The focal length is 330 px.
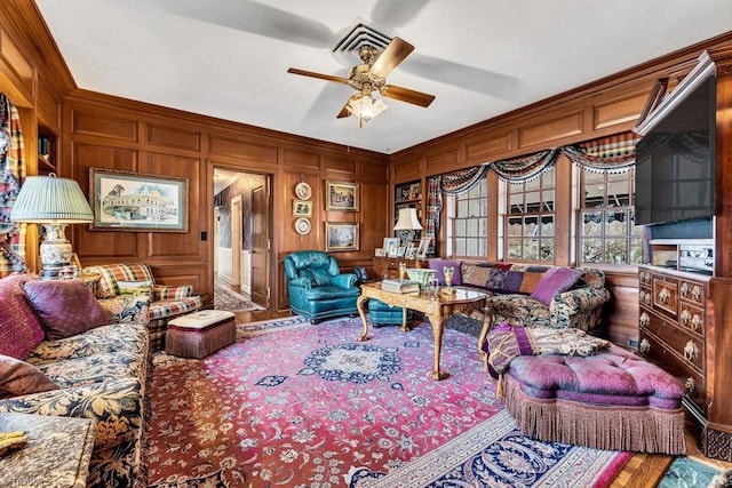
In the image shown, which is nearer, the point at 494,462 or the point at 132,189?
the point at 494,462

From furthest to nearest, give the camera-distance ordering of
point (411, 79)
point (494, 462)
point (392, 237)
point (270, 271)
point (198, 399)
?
1. point (392, 237)
2. point (270, 271)
3. point (411, 79)
4. point (198, 399)
5. point (494, 462)

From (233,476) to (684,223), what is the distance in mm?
3256

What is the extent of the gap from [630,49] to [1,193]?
16.8 ft

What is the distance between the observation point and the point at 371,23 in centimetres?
237

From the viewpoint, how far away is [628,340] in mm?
3301

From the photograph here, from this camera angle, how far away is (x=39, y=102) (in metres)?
2.89

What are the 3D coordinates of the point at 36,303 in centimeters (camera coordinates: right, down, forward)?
(-197, 36, 197)

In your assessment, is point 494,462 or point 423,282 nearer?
point 494,462

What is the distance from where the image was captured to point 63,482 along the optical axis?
2.29 feet

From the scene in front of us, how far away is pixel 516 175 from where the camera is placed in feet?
13.8

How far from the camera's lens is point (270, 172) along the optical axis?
4.98 metres

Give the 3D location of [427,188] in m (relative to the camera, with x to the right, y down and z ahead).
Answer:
(1.02, -0.93, 5.50)

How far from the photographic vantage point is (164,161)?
4176mm

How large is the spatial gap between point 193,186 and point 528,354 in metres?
4.28

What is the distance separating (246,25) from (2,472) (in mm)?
2720

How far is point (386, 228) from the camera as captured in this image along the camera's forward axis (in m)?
6.26

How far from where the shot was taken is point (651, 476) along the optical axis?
1.54 metres

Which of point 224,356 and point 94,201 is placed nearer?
point 224,356

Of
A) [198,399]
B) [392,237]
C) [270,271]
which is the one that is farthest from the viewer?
[392,237]

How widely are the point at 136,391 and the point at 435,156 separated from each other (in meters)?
4.97

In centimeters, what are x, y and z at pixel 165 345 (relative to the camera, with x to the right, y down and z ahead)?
(-192, 98, 316)

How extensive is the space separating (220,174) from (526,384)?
6432 mm
